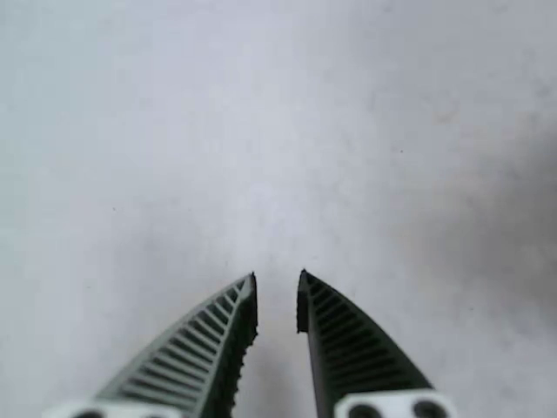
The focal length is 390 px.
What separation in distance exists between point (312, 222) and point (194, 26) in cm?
11.0

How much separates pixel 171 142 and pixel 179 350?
3.94 inches

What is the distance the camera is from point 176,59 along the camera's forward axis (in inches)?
7.17

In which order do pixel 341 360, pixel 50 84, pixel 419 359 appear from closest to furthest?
pixel 341 360
pixel 419 359
pixel 50 84

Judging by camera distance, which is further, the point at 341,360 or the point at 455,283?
the point at 455,283

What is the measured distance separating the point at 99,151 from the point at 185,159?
0.042m

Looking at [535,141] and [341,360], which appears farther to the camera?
[535,141]

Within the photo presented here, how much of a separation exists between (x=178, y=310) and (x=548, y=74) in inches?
6.25

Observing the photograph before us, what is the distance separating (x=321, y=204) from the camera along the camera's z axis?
14.8 centimetres

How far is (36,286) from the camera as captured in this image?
0.166 metres

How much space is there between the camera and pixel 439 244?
0.135 metres

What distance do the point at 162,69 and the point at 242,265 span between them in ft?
0.327

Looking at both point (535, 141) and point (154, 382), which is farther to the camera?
point (535, 141)

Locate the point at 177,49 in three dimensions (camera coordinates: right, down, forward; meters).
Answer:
(-0.043, -0.072, 0.184)

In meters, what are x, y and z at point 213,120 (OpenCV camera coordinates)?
(-0.024, -0.035, 0.167)

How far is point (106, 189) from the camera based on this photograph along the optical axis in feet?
0.557

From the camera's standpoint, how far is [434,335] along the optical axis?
0.415 feet

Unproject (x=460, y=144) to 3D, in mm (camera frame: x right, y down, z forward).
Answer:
(70, -22, 145)

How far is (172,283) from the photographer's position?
0.150 metres

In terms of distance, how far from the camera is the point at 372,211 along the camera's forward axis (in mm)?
143

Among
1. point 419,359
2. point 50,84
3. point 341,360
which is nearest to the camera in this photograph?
point 341,360

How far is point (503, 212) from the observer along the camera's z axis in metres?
0.134

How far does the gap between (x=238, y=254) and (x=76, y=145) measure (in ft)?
0.312
